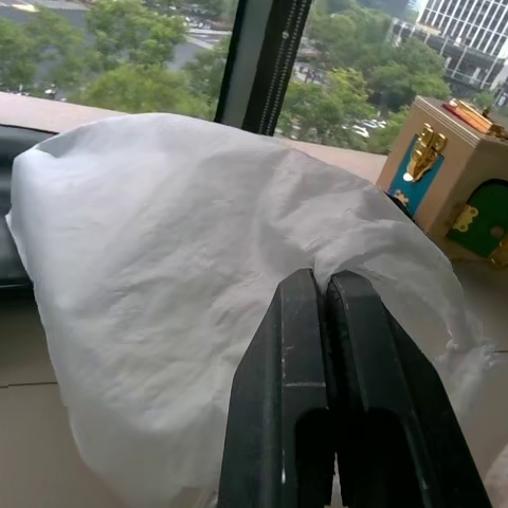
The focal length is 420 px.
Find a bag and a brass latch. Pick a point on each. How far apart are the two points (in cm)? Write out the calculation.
Bag: at (160, 227), depth: about 14.3 cm
Brass latch: at (431, 142), depth: about 43.6 cm
Difference in the image plane: about 22.8 cm
Depth difference = 43.6 - 14.3 = 29.3 cm
Total distance = sqrt(difference in the image plane^2 + depth difference^2) = sqrt(22.8^2 + 29.3^2) = 37.1 cm
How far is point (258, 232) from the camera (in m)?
0.130
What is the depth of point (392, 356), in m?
0.066
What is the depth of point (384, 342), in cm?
6.8
